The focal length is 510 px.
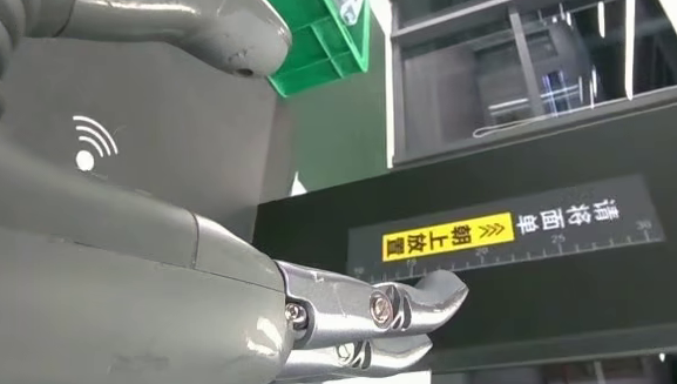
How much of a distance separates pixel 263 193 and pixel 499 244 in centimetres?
19.7

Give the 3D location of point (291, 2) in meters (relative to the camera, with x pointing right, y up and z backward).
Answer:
(-0.041, 0.166, -0.438)

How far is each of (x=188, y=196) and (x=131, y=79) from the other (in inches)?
3.14

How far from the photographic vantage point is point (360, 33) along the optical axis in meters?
0.51

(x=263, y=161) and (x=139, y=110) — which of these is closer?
(x=139, y=110)

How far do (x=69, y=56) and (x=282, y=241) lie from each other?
0.18 meters

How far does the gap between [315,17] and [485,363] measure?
12.49 inches

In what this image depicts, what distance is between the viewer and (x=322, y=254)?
34.8 centimetres

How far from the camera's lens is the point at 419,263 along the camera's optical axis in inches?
12.27

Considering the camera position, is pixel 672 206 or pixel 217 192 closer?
pixel 672 206

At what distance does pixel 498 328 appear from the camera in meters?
0.27

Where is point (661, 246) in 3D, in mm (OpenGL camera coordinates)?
(165, -28, -256)

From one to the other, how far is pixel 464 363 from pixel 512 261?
0.206 ft

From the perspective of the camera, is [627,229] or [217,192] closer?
[627,229]

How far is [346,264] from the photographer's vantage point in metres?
0.33

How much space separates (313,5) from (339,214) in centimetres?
19.7

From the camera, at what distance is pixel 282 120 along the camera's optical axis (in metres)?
0.47

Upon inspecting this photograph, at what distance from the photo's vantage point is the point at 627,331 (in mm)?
245

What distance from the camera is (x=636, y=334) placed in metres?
0.24

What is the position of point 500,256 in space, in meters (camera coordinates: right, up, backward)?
(0.093, -0.037, -0.292)

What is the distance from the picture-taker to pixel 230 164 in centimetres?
37.7
